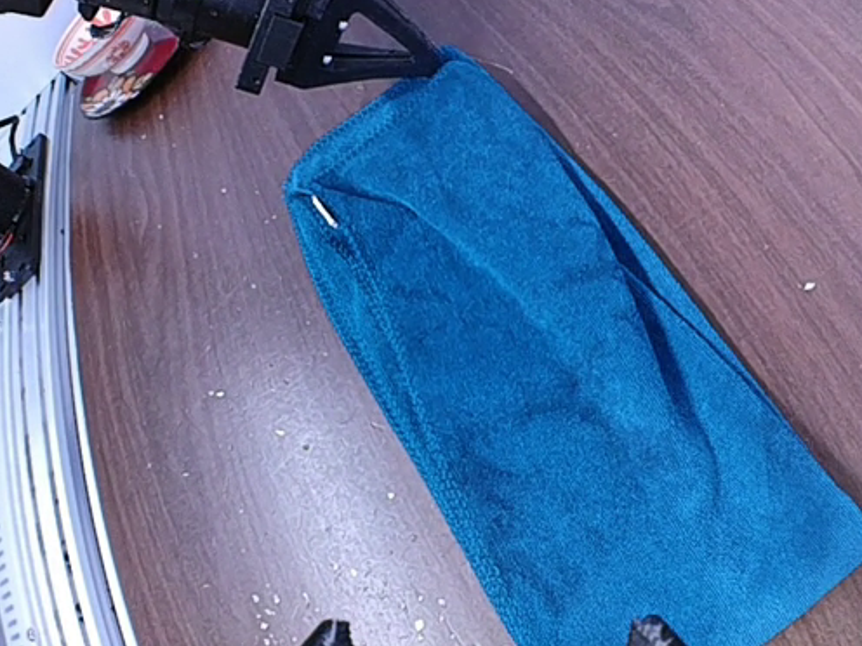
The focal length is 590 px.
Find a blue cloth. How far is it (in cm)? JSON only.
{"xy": [617, 476], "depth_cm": 22.8}
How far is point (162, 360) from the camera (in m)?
0.334
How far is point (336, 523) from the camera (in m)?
0.267
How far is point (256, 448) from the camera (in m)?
0.293
